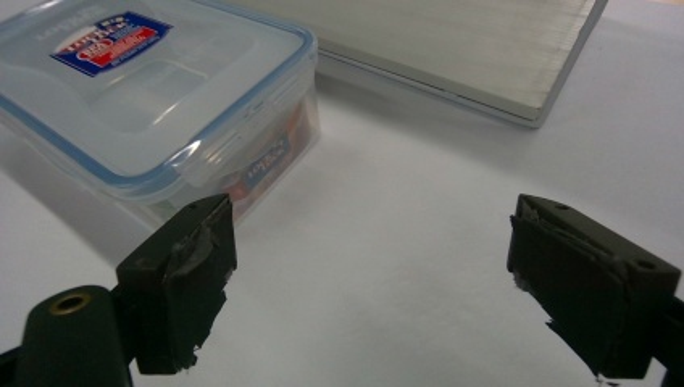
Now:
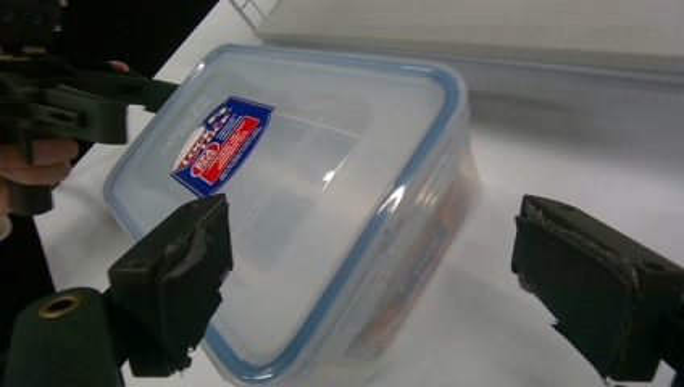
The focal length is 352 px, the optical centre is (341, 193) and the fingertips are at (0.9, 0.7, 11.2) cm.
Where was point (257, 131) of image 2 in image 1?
[154, 38]
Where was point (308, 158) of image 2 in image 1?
[198, 61]
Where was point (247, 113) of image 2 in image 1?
[145, 25]
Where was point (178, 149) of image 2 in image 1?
[60, 38]
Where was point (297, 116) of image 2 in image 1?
[192, 35]
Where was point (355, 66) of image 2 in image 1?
[244, 15]
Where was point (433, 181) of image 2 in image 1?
[284, 88]
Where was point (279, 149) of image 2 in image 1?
[173, 52]
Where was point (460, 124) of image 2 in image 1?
[309, 62]
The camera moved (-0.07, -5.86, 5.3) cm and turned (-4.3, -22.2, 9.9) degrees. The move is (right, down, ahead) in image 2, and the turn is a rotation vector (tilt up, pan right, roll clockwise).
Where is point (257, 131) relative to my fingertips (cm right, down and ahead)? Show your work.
Same point in image 1: (154, 38)
Lens distortion: small
Without the rotation = (154, 38) rotated by (4.3, 22.2, -9.9) degrees = (279, 48)
Shift in y = 48 - 131 = -83 px
Pixels from centre = 48 - 193 = -145 px
Depth = (focal length * move down - pixels from centre * move ahead) / shift = (352 * (-5.86) - (-145) * 5.3) / (-83) = (-2062.72 - (-768.5)) / (-83) = -1294.22 / (-83) = 15.6 cm
Right of the camera = (x - centre x) * depth / focal length = (257 - 341) * 15.6 / 352 = -3.7 cm
Down from the camera = (y - centre y) * depth / focal length = (131 - 193) * 15.6 / 352 = -2.7 cm
From the fingertips = (right, down, depth) - fingertips = (-3.7, -2.7, 15.6) - (0.9, 0.7, 11.2) = (-4.6, -3.4, 4.4) cm
Would the fingertips close on that exact spot? no
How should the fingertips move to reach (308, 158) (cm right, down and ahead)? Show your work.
Same point in image 1: (198, 61)
Lens distortion: small
Without the rotation = (198, 61) rotated by (4.3, 22.2, -9.9) degrees = (318, 57)
Shift in y = 57 - 158 = -101 px
Pixels from centre = 57 - 193 = -136 px
Depth = (focal length * move down - pixels from centre * move ahead) / shift = (352 * (-5.86) - (-136) * 5.3) / (-101) = (-2062.72 - (-720.8)) / (-101) = -1341.92 / (-101) = 13.3 cm
Right of the camera = (x - centre x) * depth / focal length = (308 - 341) * 13.3 / 352 = -1.2 cm
Down from the camera = (y - centre y) * depth / focal length = (158 - 193) * 13.3 / 352 = -1.3 cm
From the fingertips = (right, down, depth) - fingertips = (-1.2, -1.3, 13.3) - (0.9, 0.7, 11.2) = (-2.1, -2.0, 2.1) cm
Would the fingertips close on that exact spot? no
